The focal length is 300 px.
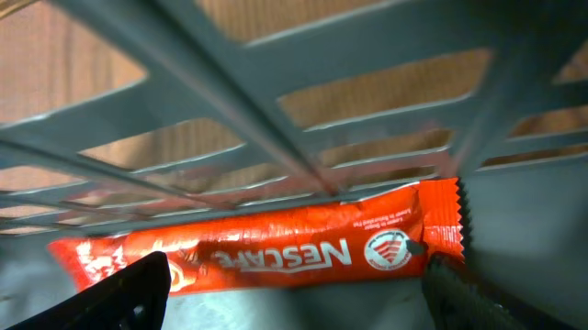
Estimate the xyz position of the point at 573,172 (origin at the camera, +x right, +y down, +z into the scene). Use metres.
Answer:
(0.083, 0.002, 0.088)

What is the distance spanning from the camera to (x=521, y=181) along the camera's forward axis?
0.093 meters

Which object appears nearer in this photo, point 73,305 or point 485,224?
point 73,305

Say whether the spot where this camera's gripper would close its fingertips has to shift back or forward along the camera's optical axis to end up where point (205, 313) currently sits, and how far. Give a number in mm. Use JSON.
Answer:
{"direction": "forward", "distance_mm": 23}

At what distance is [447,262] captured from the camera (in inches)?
3.35

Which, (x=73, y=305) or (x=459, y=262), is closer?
(x=73, y=305)

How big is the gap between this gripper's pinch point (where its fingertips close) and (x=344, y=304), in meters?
0.025

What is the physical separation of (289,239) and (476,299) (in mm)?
56

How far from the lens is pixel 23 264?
0.497 feet

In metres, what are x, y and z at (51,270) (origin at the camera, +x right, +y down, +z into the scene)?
(-0.120, 0.052, 0.145)

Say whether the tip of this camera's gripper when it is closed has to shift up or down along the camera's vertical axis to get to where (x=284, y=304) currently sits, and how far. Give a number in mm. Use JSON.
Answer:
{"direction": "down", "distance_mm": 18}

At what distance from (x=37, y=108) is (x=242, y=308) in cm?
20.7

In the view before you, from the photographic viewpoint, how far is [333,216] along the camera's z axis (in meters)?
0.101

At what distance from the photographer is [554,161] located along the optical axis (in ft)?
0.295

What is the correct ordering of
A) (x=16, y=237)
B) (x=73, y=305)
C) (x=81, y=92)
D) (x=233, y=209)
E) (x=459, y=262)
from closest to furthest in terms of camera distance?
(x=73, y=305)
(x=459, y=262)
(x=233, y=209)
(x=16, y=237)
(x=81, y=92)

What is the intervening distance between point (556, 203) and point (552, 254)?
0.61 inches

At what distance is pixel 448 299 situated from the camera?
8.2cm

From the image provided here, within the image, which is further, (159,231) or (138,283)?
(159,231)

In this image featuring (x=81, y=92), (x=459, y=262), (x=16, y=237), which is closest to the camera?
(x=459, y=262)

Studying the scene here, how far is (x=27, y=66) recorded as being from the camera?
21.7 cm

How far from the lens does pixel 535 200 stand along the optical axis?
0.091 m

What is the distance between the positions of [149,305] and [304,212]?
55mm

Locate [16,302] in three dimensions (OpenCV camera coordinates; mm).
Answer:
(-141, 69, 149)

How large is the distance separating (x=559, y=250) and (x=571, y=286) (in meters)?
0.010

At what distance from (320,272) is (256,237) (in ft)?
0.083

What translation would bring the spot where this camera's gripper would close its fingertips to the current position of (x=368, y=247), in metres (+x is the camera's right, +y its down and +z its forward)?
(0.024, -0.007, 0.001)

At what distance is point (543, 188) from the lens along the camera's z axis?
0.091 metres
